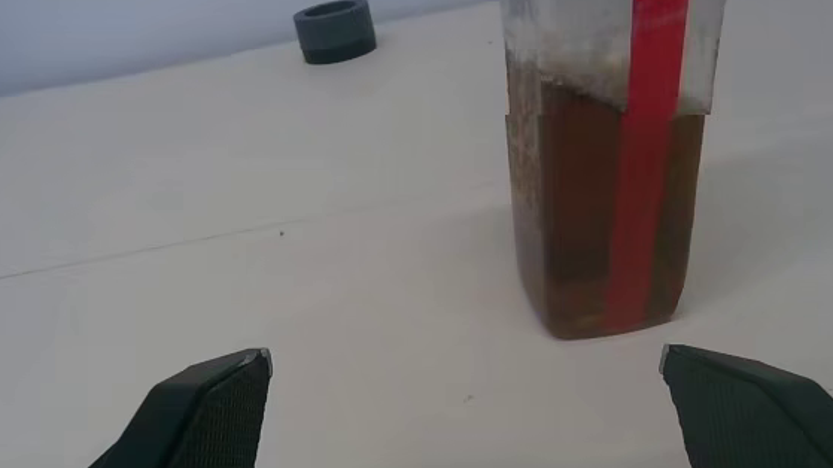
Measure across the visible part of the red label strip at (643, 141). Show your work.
True size ~ 1.2 cm
Endpoints: (621, 140), (669, 143)
Size in the image = sqrt((669 - 621)**2 + (143 - 140)**2) = 48 px
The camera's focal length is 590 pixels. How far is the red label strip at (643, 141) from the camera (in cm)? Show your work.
Distance from the camera = focal length * true size / size in the image = 590 * 1.2 / 48 = 14.8 cm
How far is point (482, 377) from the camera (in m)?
0.172
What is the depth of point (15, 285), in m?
0.268
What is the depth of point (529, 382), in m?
0.168
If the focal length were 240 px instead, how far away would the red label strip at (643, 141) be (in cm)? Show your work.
Distance from the camera = focal length * true size / size in the image = 240 * 1.2 / 48 = 6.0 cm
